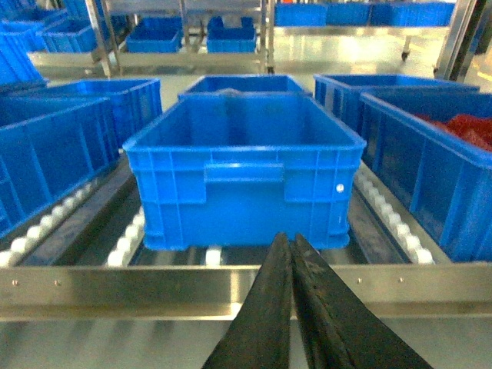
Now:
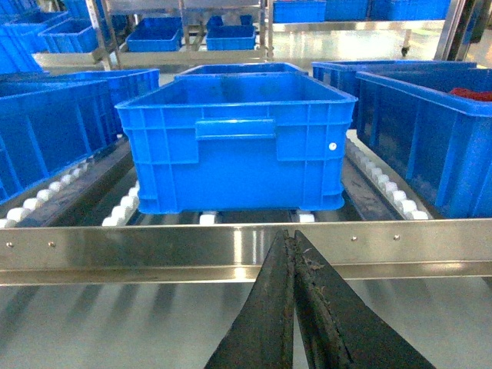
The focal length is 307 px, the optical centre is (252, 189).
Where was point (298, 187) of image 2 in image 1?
[304, 227]
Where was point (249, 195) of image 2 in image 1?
[255, 233]
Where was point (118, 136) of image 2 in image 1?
[120, 151]
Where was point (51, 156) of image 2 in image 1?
[55, 179]
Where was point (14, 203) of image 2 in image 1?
[18, 231]
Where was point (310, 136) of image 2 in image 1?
[318, 179]
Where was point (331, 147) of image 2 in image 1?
[339, 189]
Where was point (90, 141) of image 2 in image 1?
[92, 161]
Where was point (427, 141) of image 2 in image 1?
[432, 178]
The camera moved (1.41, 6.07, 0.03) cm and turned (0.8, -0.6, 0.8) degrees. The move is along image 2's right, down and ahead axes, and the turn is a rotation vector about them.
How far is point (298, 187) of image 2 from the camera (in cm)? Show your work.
Match in image 1: (304, 227)
Lens distortion: small
With the camera's turn undone = (304, 227) rotated by (-0.8, 0.6, -0.8) degrees = (308, 231)
Parallax in y = 231 − 187 = 44 px
Pixels from centre = 231 − 189 = 42 px
Depth = (focal length × move down − pixels from centre × move ahead) / parallax = (307 × 6.07 − 42 × 0.03) / 44 = (1863.49 − 1.26) / 44 = 1862.23 / 44 = 42.3 cm
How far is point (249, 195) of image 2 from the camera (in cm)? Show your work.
Match in image 1: (255, 233)
Lens distortion: small
With the camera's turn undone = (255, 233) rotated by (-0.8, 0.6, -0.8) degrees = (259, 237)
Parallax in y = 237 − 195 = 42 px
Pixels from centre = 237 − 189 = 48 px
Depth = (focal length × move down − pixels from centre × move ahead) / parallax = (307 × 6.07 − 48 × 0.03) / 42 = (1863.49 − 1.44) / 42 = 1862.05 / 42 = 44.3 cm
